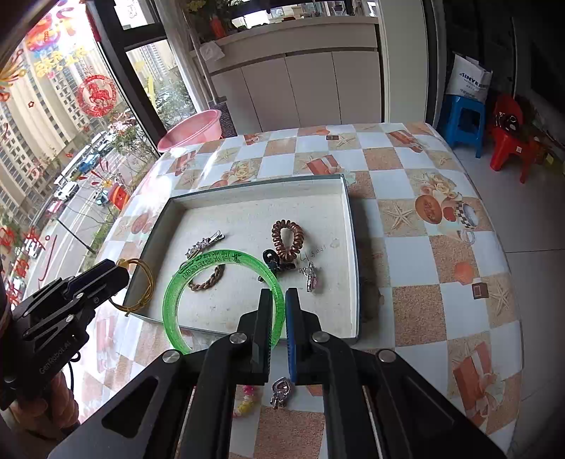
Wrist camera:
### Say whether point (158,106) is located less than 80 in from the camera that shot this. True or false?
True

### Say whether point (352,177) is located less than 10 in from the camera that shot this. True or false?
False

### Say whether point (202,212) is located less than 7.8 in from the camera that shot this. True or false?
False

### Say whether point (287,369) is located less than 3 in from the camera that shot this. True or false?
False

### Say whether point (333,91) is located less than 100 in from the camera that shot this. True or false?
True

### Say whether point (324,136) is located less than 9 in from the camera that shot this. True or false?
False

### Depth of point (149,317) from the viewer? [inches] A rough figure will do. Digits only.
10

